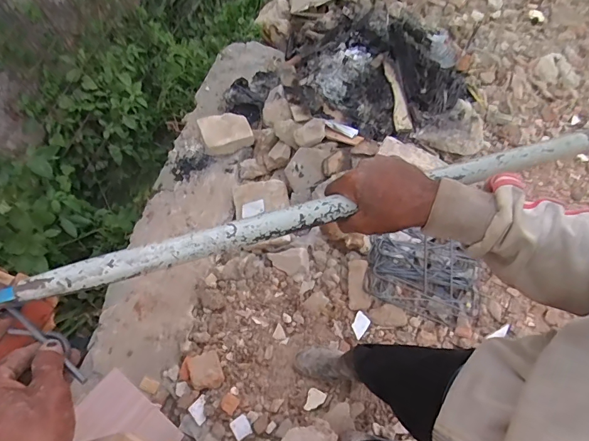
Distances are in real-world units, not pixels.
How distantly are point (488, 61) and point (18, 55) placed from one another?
2193mm

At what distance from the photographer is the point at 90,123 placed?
6.465ft

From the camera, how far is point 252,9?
252.6 centimetres

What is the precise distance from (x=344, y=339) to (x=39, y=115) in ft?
5.161

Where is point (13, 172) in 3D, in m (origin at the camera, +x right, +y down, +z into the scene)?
(-1.147, -0.196, 1.623)

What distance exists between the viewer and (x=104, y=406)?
107.5cm

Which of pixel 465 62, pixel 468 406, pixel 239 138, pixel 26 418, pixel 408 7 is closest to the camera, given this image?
pixel 26 418

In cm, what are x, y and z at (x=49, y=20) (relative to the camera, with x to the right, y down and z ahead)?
(-110.8, -90.5, 179.9)

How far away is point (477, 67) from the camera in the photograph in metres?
2.072

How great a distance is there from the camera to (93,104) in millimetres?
1856

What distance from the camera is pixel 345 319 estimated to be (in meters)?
1.398

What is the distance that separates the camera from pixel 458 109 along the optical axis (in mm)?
1819

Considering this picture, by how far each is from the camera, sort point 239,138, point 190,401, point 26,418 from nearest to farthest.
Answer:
point 26,418 → point 190,401 → point 239,138

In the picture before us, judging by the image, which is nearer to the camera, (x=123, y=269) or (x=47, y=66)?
(x=123, y=269)

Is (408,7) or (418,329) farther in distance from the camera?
(408,7)

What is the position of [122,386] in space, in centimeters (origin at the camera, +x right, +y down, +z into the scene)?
(-49.1, 47.4, 113.7)

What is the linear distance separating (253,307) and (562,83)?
6.377ft

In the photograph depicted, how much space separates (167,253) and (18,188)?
1600 millimetres

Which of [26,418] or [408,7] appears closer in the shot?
[26,418]

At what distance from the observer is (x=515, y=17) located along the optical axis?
2.389m

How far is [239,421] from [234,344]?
234 mm

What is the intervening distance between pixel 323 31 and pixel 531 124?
3.600 feet

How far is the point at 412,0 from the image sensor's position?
239.1 centimetres
